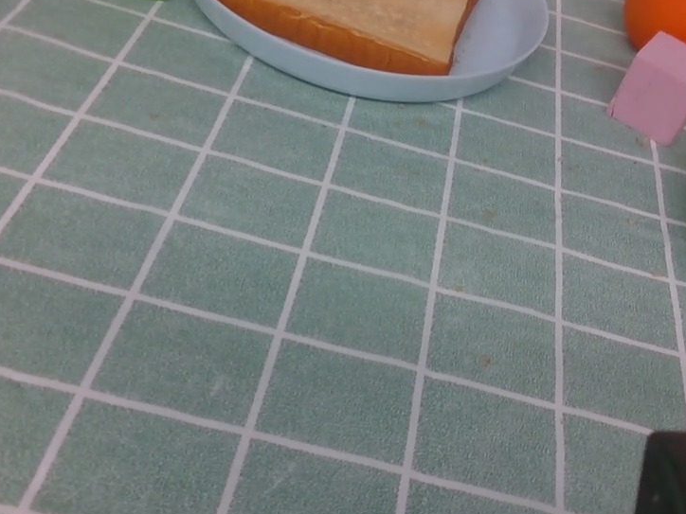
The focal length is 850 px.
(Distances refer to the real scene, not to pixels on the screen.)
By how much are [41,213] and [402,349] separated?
5.16 inches

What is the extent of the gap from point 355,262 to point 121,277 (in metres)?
0.083

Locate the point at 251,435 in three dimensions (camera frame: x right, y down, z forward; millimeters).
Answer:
(-27, 53, 251)

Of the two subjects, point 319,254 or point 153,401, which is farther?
point 319,254

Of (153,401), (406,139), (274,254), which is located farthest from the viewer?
(406,139)

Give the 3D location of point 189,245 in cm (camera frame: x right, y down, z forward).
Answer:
(-5.4, -0.4, 30.1)

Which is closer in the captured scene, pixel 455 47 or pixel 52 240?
pixel 52 240

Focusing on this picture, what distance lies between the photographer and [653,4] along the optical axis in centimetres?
44.2

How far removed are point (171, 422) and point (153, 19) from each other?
0.717ft

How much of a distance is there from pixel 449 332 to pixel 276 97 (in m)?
0.142

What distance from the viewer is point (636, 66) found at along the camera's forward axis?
0.396m

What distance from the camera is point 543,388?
290 mm

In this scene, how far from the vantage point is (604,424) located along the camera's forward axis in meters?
0.284

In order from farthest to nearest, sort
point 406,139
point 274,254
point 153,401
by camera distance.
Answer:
point 406,139 → point 274,254 → point 153,401

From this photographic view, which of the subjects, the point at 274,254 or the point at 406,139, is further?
the point at 406,139

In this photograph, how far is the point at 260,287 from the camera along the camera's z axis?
294 millimetres

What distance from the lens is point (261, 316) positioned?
28.5 cm

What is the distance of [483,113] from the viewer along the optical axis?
1.331 feet

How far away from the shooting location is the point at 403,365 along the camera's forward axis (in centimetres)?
28.3

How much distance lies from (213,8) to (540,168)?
0.161m

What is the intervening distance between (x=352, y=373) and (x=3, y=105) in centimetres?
17.2

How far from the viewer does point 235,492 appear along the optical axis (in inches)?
9.32

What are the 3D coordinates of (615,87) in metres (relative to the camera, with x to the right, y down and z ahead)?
(0.141, -0.088, 0.439)
